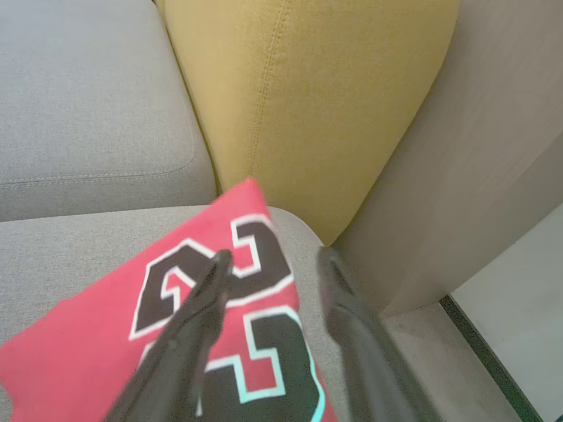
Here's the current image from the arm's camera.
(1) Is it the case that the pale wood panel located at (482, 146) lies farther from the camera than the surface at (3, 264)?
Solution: yep
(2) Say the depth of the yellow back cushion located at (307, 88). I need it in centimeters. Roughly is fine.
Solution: I'd estimate 38 cm.
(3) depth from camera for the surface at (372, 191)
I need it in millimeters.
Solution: The surface at (372, 191) sits about 629 mm away.
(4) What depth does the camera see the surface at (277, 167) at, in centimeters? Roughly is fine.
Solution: I'd say 47 cm.
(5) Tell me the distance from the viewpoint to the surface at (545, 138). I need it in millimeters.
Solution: Estimated at 374 mm.
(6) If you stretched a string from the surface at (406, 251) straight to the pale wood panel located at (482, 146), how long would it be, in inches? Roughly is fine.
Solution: I'd say 9 in.
